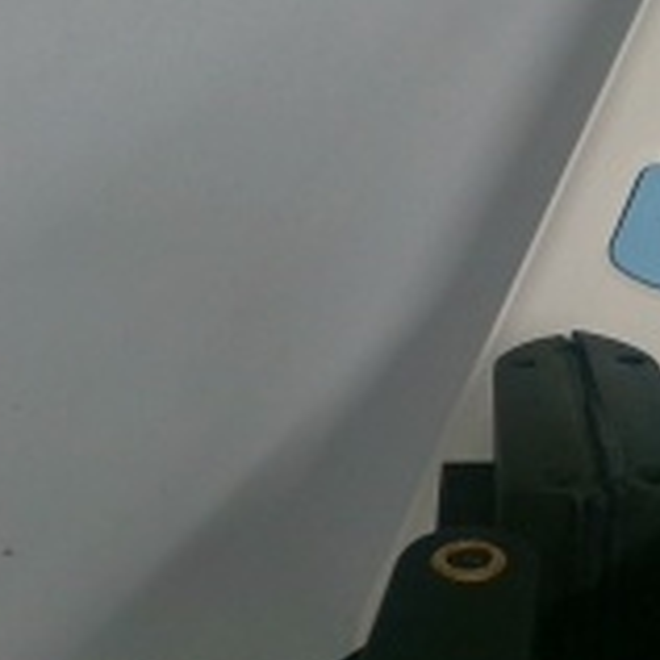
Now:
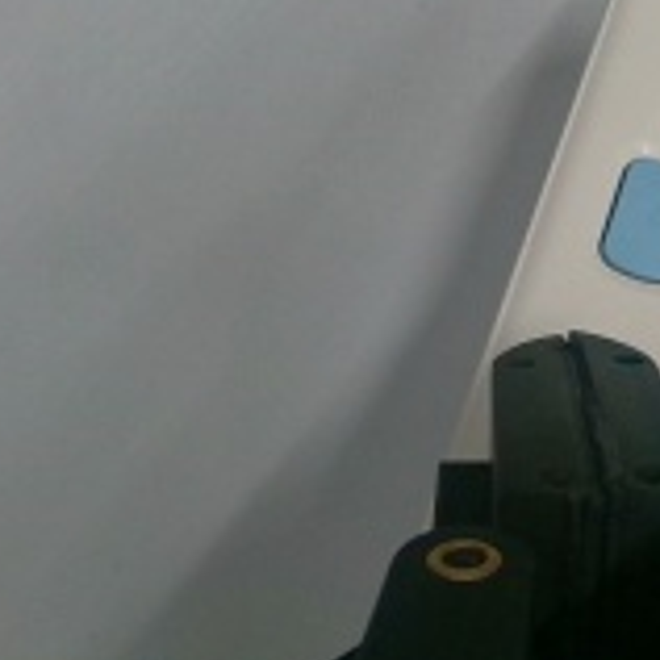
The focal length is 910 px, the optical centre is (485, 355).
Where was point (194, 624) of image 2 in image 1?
[299, 344]
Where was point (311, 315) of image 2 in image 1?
[421, 95]
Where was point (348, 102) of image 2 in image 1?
out of view
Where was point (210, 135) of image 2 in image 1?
out of view
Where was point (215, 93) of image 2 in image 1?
out of view
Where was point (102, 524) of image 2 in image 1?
[220, 251]
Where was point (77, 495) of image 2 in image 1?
[199, 224]
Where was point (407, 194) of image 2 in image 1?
[514, 2]
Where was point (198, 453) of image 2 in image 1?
[311, 200]
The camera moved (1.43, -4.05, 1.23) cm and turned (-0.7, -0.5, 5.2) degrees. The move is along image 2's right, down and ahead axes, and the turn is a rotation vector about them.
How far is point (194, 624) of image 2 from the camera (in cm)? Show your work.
Match in image 1: (299, 344)
Lens distortion: small
Without the rotation = (299, 344) rotated by (0.7, 0.5, -5.2) degrees = (306, 349)
Shift in y = 349 - 624 = -275 px
Pixels from centre = 349 - 355 = -6 px
Depth = (focal length * move down - pixels from centre * move ahead) / shift = (910 * (-4.05) - (-6) * 1.23) / (-275) = (-3685.5 - (-7.38)) / (-275) = -3678.12 / (-275) = 13.4 cm
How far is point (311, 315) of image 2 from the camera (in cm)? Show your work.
Match in image 1: (421, 95)
Lens distortion: small
Without the rotation = (421, 95) rotated by (0.7, 0.5, -5.2) degrees = (405, 90)
Shift in y = 90 - 315 = -225 px
Pixels from centre = 90 - 355 = -265 px
Depth = (focal length * move down - pixels from centre * move ahead) / shift = (910 * (-4.05) - (-265) * 1.23) / (-225) = (-3685.5 - (-325.95)) / (-225) = -3359.55 / (-225) = 14.9 cm
